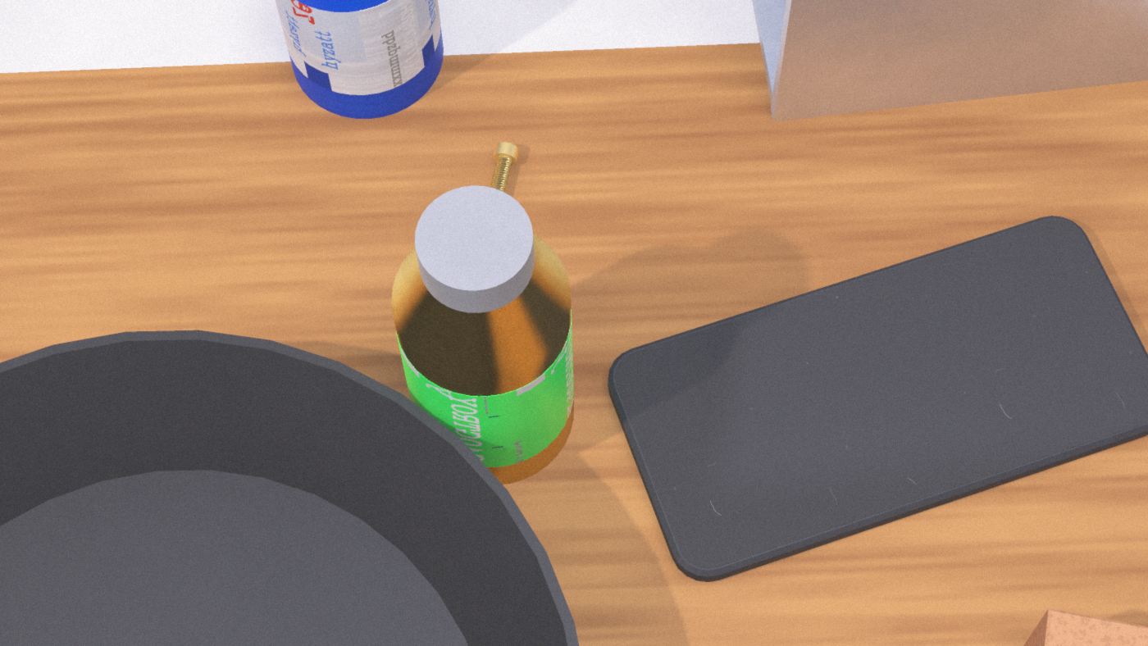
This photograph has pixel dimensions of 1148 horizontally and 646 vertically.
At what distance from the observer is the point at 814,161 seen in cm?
65.5

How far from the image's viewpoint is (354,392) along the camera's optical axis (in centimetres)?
57.7

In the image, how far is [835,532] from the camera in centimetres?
59.4

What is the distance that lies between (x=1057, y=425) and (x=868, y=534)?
65mm

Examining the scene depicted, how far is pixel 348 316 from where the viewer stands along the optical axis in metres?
0.634

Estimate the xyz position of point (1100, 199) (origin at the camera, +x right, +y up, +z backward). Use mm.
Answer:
(167, 39, -648)

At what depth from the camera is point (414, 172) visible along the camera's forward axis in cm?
65.5

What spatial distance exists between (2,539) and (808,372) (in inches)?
9.60

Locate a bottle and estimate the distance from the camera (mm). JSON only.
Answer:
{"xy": [488, 330], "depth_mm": 528}

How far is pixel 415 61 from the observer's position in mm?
647

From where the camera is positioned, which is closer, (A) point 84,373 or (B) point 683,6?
(A) point 84,373

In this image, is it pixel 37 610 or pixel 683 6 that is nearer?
pixel 37 610

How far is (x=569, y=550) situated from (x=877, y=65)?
0.180 m

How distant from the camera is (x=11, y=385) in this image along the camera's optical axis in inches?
22.87

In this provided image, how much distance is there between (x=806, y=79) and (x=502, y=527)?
18.0cm

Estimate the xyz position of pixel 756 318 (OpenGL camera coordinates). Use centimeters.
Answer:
(5.6, 0.1, -62.3)

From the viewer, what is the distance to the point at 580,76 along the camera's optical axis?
2.198ft

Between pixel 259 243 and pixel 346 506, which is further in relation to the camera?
pixel 259 243
